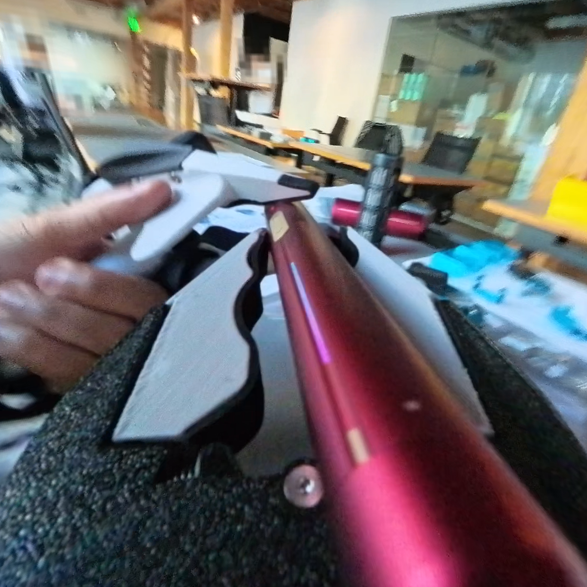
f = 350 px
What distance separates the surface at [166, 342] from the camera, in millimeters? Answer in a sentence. Relative to the camera, the surface at [166, 342] sits at a depth of 84 mm.
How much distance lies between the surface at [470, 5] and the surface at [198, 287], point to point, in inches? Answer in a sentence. A string stretched from the surface at [470, 5] to the surface at [198, 287] would measure 216.8 in.
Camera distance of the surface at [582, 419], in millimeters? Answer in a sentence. Along the camera's viewing axis, the surface at [582, 419] is 328 mm out.
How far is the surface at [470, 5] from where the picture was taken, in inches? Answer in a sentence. The surface at [470, 5] appears at a camera distance of 149.0 in.
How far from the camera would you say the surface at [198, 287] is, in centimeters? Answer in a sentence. The range from the camera to the surface at [198, 287] is 10.0 cm.
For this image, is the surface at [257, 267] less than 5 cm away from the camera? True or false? False.
